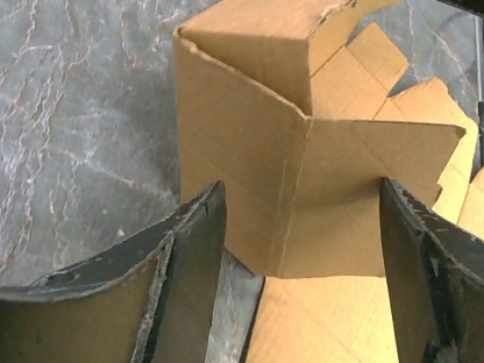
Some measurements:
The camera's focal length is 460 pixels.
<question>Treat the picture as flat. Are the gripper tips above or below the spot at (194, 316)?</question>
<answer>Above</answer>
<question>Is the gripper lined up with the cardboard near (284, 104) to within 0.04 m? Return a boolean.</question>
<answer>True</answer>
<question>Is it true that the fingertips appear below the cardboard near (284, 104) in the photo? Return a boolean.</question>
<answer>True</answer>
